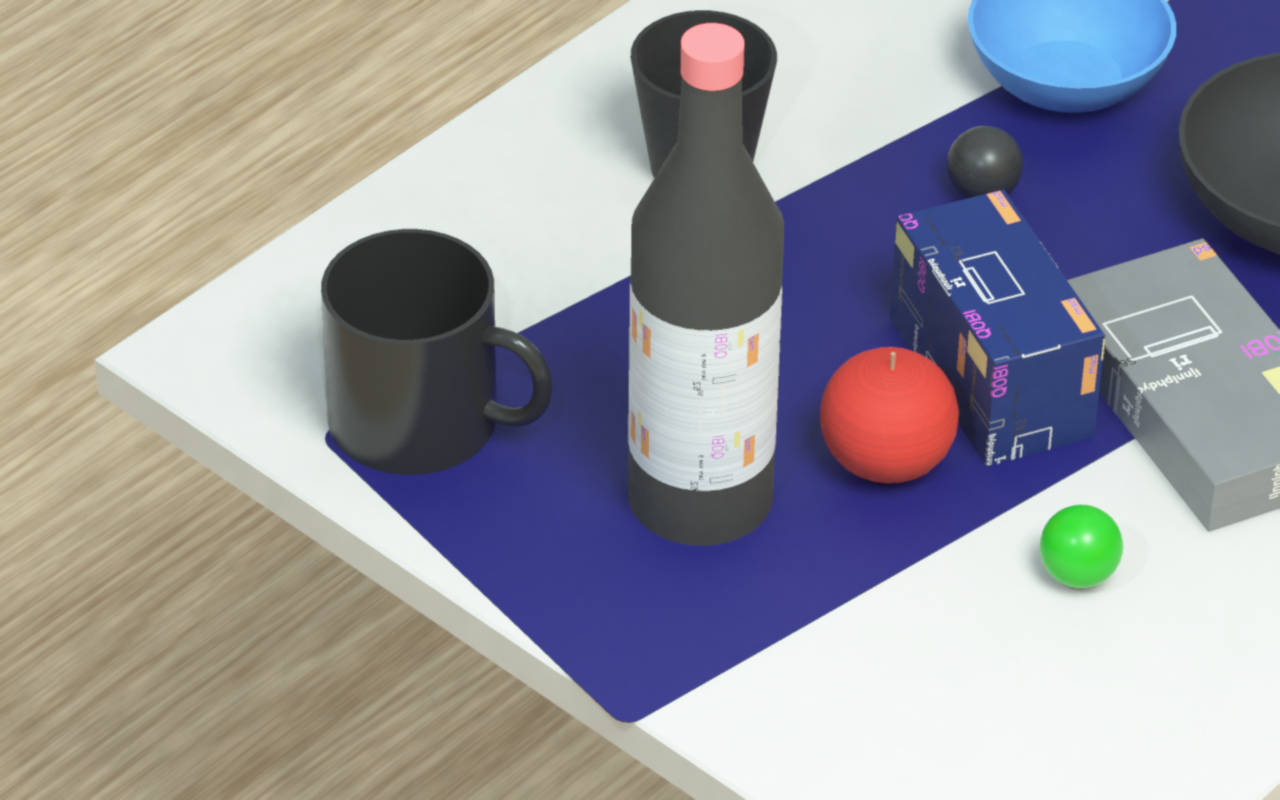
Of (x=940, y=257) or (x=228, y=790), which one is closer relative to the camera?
(x=940, y=257)

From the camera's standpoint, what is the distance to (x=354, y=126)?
365.9 centimetres

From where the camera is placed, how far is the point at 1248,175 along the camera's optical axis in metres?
2.512

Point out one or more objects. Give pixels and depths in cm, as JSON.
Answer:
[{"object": "bottle", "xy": [705, 316], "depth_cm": 218.9}, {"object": "bowl", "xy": [1072, 48], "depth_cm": 259.6}]

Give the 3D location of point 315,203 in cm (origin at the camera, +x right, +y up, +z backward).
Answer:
(-26.2, 15.9, -358.7)

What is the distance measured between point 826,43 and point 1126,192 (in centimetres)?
21.3

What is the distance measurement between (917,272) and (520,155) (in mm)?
278

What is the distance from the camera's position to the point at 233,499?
3336 millimetres

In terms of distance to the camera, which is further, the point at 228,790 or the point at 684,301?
the point at 228,790

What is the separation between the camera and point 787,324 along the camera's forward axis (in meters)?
2.424

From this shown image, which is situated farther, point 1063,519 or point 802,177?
point 802,177

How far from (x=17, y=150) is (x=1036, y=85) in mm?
1337

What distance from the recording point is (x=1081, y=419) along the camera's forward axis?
2.346 meters

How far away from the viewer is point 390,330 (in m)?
2.379

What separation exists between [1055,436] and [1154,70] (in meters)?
0.283

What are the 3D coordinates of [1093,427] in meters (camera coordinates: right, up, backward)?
(0.240, -0.015, -2.354)

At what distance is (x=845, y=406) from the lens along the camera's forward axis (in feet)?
7.535

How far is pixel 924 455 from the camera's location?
7.542ft
